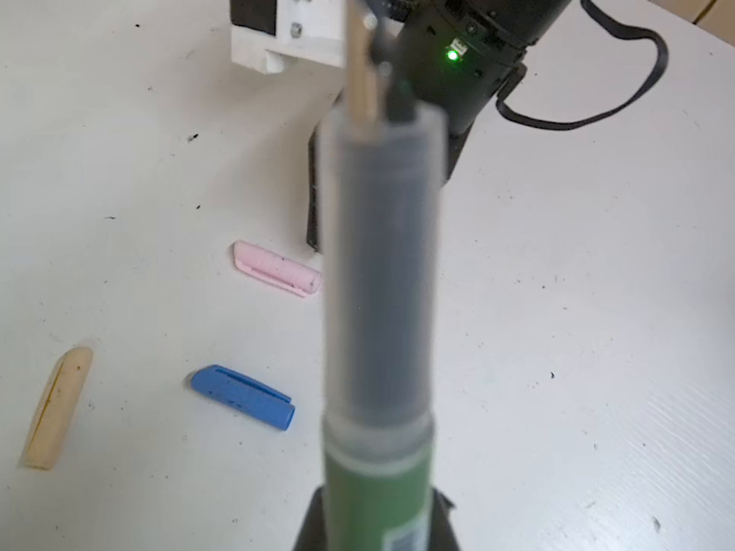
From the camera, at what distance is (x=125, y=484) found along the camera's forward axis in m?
0.27

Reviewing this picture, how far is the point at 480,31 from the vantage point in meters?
0.22

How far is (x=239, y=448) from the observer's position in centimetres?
28.5

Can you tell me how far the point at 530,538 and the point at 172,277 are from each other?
246mm

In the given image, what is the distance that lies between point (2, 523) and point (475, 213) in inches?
12.28

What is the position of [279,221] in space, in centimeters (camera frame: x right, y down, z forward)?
(-5.9, -3.6, 34.8)

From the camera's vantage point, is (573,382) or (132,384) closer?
(132,384)

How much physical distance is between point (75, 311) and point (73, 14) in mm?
262

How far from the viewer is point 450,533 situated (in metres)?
0.08

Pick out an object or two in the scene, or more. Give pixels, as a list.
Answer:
- green pen (383, 324)

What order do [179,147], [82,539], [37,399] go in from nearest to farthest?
[82,539], [37,399], [179,147]

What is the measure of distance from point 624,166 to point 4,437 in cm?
43.7

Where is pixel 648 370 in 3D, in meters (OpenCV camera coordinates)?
(0.176, 0.054, 0.323)

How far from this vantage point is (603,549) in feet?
0.91

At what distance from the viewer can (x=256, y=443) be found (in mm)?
287

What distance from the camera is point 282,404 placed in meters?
0.29

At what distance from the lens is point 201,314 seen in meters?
0.32

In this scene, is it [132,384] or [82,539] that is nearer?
[82,539]
